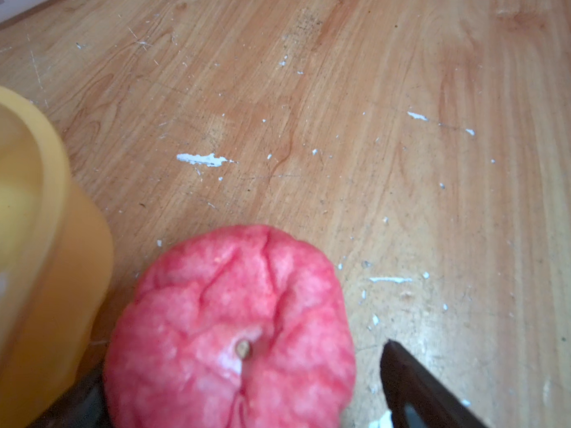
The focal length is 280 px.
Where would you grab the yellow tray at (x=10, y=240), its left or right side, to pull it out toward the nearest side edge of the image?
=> Left.
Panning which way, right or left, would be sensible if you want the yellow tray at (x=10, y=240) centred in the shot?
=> Left.
